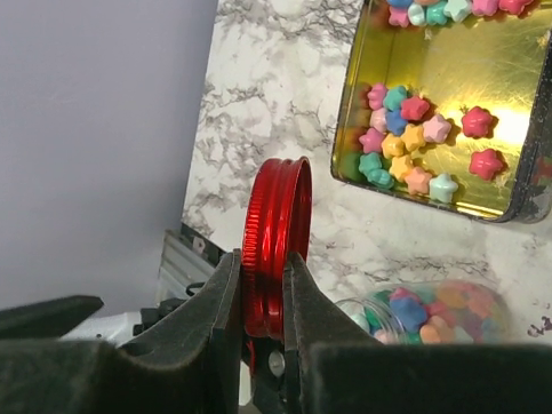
Query: Taking depth into account, what's the distance between the spot at 230,41 and the spot at 536,182? (Unit: inches) Reply in plain English.
Result: The distance is about 20.3 inches.
Query: What's the distance from my viewpoint to the spot at 472,82? (Unit: inches) Reply in plain English.
Result: I'd say 13.7 inches.
Query: Is the spot at 69,237 farther from the camera than the spot at 536,182, or is it the other way around? Reply in plain English.
Result: The spot at 69,237 is further away.
Query: How far from the camera would you say the spot at 545,74 is? (Unit: inches) Reply in plain English.
Result: Approximately 10.1 inches.
Query: Depth of the spot at 348,116 from the viewer? (Unit: inches) Reply in plain English.
Result: Looks like 15.8 inches.
